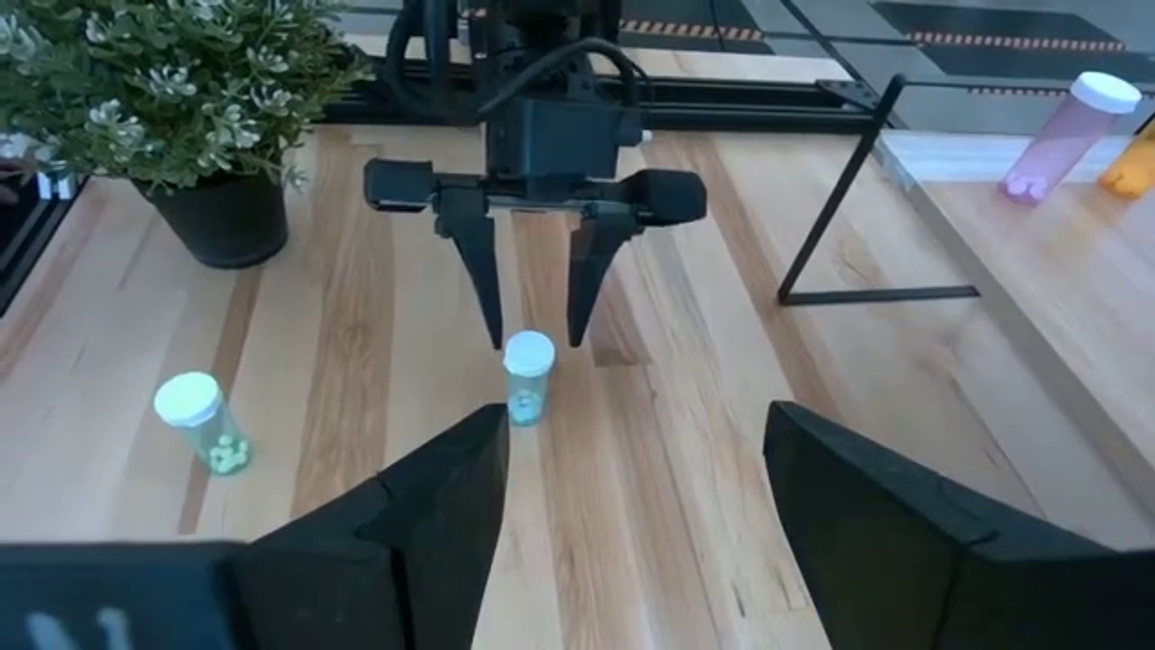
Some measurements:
When passing the white cap seen at (186,399) over to the small pink bottle seen at (1105,98), does the object travel rightward in the photo? yes
Making a two-panel strip of the small pink bottle seen at (1105,98) and the white cap seen at (186,399) arranged as they are in the photo, which panel goes on the left, the small pink bottle seen at (1105,98) or the white cap seen at (186,399)? the white cap
If y coordinates were measured upward from the bottom edge of the photo, which of the small pink bottle seen at (1105,98) or the white cap seen at (186,399) would have the larger y? the small pink bottle
